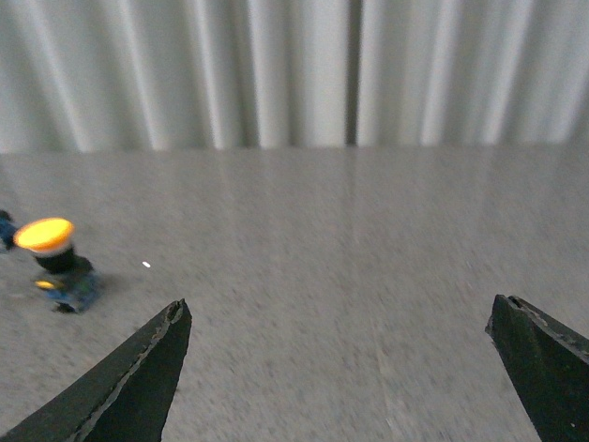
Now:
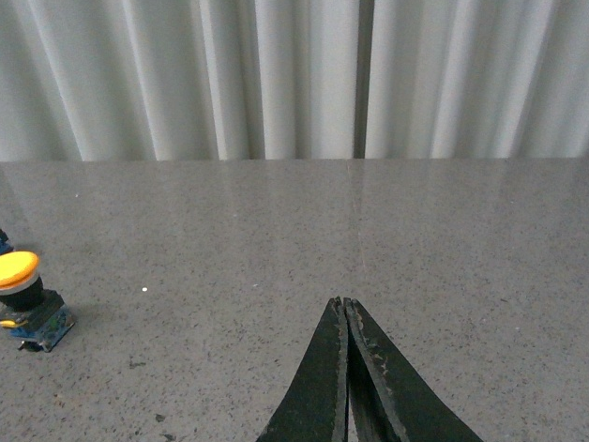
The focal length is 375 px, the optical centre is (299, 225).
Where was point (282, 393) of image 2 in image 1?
[280, 350]
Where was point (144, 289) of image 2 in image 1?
[146, 264]
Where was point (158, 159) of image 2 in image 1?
[155, 148]
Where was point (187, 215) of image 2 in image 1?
[185, 198]
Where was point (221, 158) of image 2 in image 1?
[217, 147]
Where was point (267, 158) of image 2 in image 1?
[262, 146]
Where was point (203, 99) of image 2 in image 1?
[198, 90]
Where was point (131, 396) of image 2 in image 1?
hidden
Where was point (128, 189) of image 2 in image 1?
[127, 176]
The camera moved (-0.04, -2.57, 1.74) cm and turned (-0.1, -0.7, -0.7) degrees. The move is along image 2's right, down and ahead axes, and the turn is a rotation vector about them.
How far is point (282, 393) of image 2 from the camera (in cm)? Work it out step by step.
Same point in image 1: (280, 350)
Lens distortion: small
Without the rotation = (280, 350) rotated by (0.1, 0.7, 0.7) degrees = (283, 349)
Parallax in y = 349 − 393 = -44 px
Pixels from centre = 349 − 225 = 124 px
Depth = (focal length × move down − pixels from centre × move ahead) / parallax = (375 × (-2.57) − 124 × 1.74) / (-44) = (-963.75 − 215.76) / (-44) = -1179.51 / (-44) = 26.8 cm
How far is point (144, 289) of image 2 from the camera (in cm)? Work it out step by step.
Same point in image 1: (146, 264)
Lens distortion: small
Without the rotation = (146, 264) rotated by (0.1, 0.7, 0.7) degrees = (151, 261)
Parallax in y = 261 − 289 = -28 px
Pixels from centre = 261 − 225 = 36 px
Depth = (focal length × move down − pixels from centre × move ahead) / parallax = (375 × (-2.57) − 36 × 1.74) / (-28) = (-963.75 − 62.64) / (-28) = -1026.39 / (-28) = 36.7 cm
